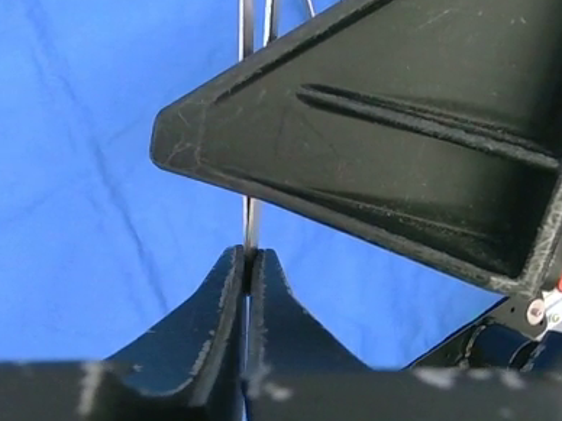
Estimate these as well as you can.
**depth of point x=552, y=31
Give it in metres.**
0.098 metres

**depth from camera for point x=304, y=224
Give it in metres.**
0.490 metres

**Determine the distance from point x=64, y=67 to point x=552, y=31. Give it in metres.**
0.346 metres

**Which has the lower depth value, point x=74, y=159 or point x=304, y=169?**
point x=304, y=169

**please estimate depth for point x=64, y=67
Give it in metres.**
0.378 metres

